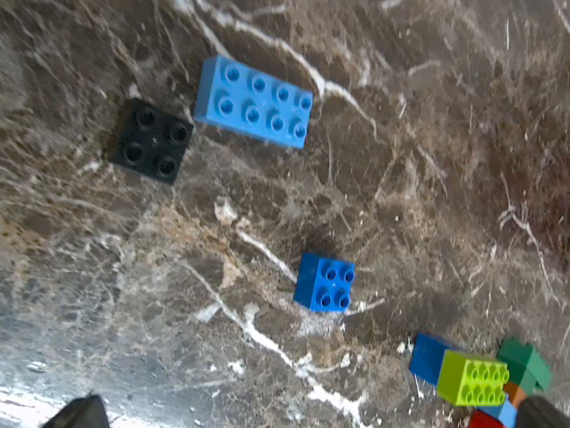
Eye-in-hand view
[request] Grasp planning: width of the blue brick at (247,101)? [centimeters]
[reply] 3.3
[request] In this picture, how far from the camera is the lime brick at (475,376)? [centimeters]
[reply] 31.3
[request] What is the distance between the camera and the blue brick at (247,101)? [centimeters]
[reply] 22.7
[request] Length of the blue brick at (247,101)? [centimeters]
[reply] 6.5
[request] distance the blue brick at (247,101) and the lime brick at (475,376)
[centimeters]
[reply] 25.3
